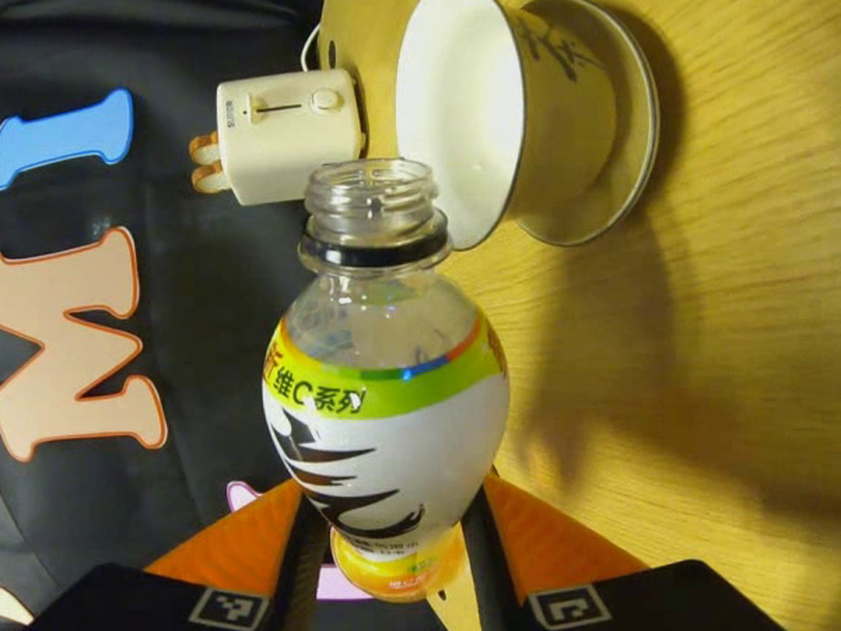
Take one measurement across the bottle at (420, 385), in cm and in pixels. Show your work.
Actual size ~ 5.2 cm
Endpoints: (267, 348), (507, 407)
Apparent size = sqrt((507 - 267)**2 + (407 - 348)**2) = 247 px
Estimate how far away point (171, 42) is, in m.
0.558
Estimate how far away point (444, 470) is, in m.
0.088
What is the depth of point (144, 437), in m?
0.523
